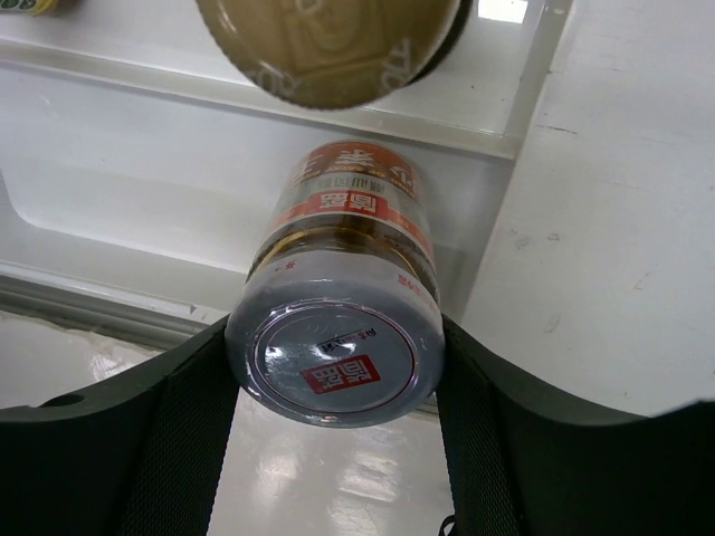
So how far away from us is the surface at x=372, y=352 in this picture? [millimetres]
I'd estimate 115 mm.
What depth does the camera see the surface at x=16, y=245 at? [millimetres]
The surface at x=16, y=245 sits about 245 mm away.
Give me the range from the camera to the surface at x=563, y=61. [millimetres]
I'd say 176 mm.
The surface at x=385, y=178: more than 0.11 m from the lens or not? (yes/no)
Yes
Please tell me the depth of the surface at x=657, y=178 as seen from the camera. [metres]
The surface at x=657, y=178 sits about 0.191 m away.
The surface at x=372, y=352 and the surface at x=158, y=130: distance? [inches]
It's about 6.7 in.
